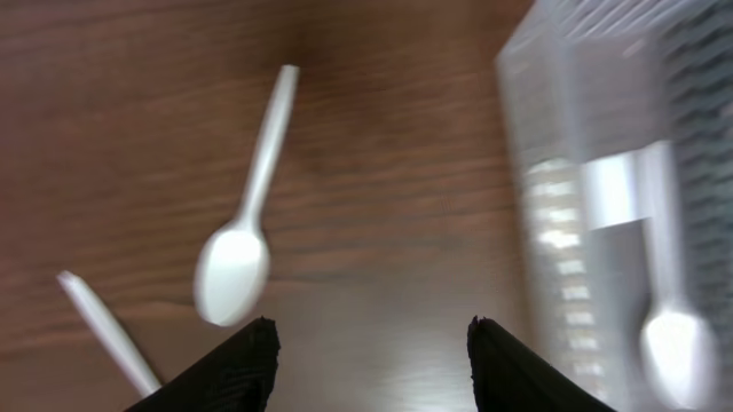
How much approach distance remains between the fingertips and the white spoon seen at (233, 268)?
124 mm.
Gripper pointing at the smooth white handle seen at (273, 129) with under 30 mm of offset from its axis?
Nope.
Say the depth of the smooth white handle seen at (273, 129).
238 mm.
how far left-right is the white spoon seen at (233, 268) relative to the hand
Left: 86 mm.
